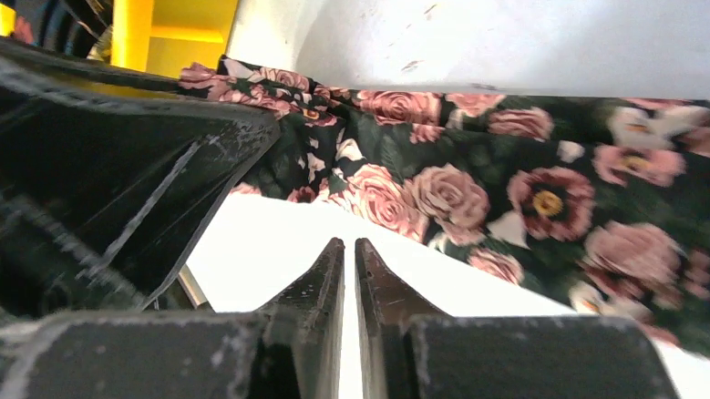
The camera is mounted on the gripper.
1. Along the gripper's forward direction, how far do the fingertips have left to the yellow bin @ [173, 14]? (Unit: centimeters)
10.1
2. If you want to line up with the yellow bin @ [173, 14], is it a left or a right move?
left
